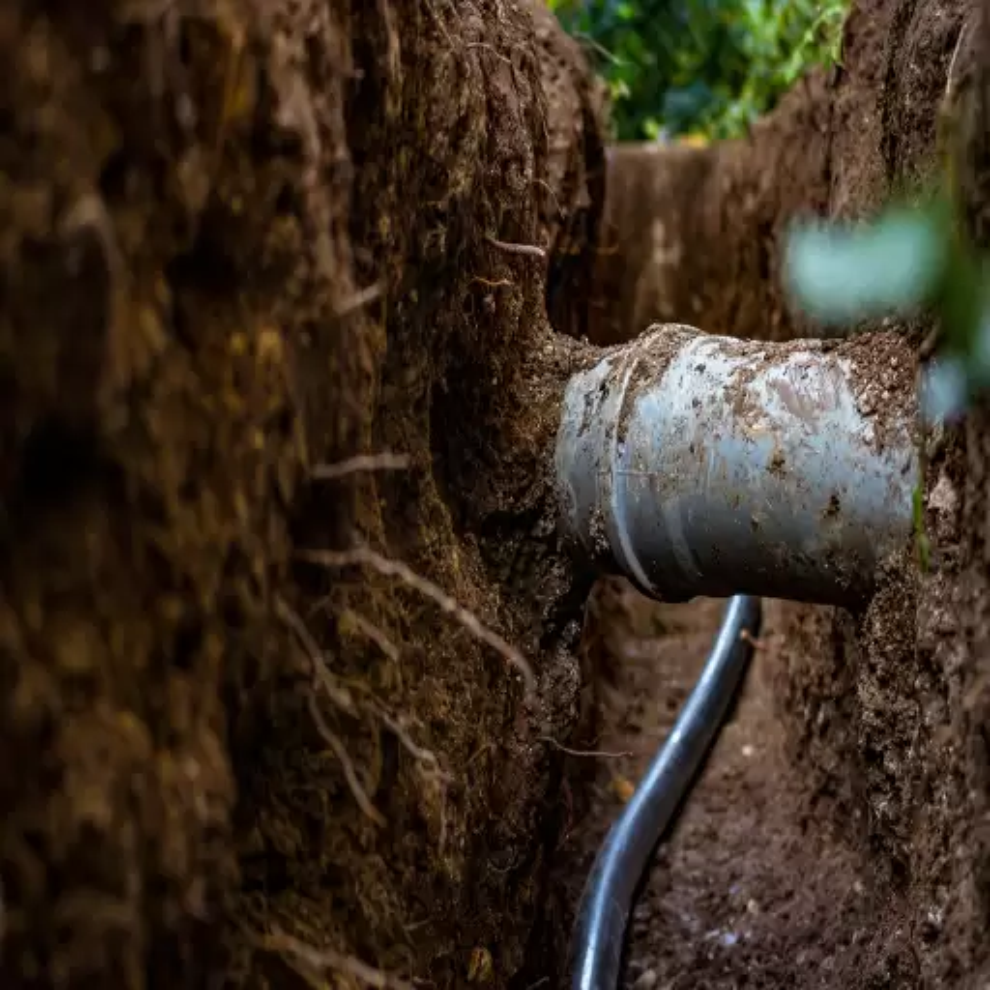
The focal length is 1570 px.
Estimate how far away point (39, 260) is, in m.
0.399
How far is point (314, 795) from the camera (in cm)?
50.0
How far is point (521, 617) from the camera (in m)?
0.671
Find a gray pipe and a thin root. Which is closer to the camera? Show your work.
Gray pipe: at (737, 465), depth ≈ 60.6 cm
Thin root: at (432, 594), depth ≈ 52.7 cm
Comparison: 52.7 < 60.6
Closer to the camera: thin root
